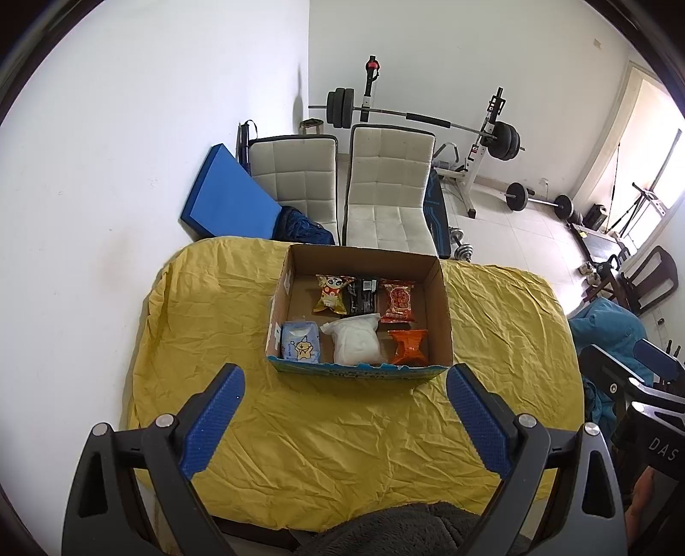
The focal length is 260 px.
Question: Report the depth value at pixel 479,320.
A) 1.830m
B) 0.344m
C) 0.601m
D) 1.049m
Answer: C) 0.601m

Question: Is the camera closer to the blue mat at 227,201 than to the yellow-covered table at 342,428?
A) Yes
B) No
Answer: B) No

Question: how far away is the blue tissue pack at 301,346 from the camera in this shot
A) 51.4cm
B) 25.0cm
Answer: A) 51.4cm

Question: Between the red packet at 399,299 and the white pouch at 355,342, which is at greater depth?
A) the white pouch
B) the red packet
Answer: B) the red packet

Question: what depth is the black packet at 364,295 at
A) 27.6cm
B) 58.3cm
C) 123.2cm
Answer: B) 58.3cm

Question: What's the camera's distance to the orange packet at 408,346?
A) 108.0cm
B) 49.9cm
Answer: B) 49.9cm

